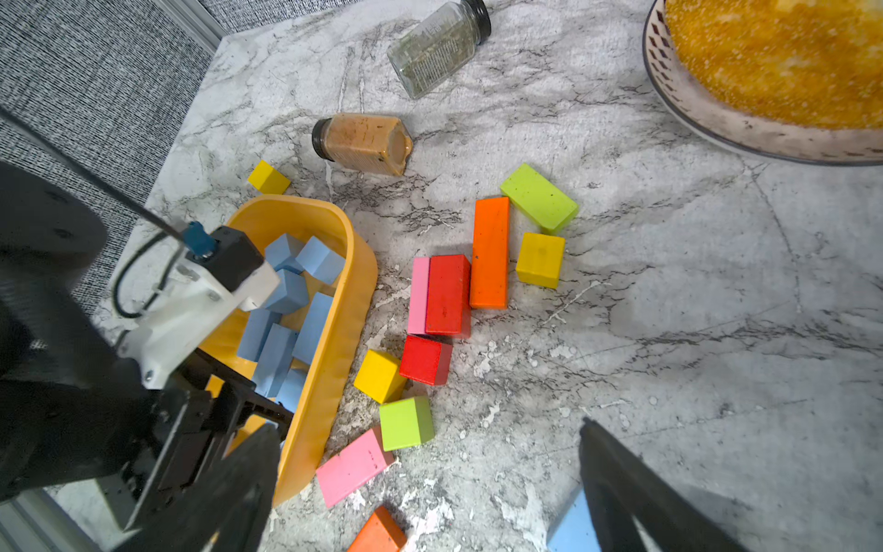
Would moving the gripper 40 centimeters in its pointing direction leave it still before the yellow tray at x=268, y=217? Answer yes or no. no
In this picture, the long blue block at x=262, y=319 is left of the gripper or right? left
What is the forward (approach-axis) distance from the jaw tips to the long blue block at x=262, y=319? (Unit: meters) ~0.205 meters
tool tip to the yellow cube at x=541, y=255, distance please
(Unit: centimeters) ~16.8 centimeters
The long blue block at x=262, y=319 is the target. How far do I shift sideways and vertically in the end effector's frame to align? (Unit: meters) left by 0.179 meters, down by 0.103 meters
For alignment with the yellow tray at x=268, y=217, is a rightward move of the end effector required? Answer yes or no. no
